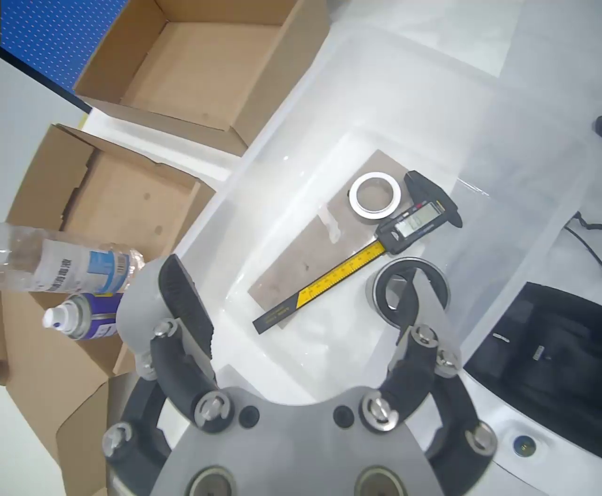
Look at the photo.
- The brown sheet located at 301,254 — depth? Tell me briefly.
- Roughly 24.9 cm.
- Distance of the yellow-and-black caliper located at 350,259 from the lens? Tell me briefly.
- 22.8 cm or so.
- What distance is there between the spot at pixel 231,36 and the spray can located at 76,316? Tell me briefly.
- About 42.2 cm.
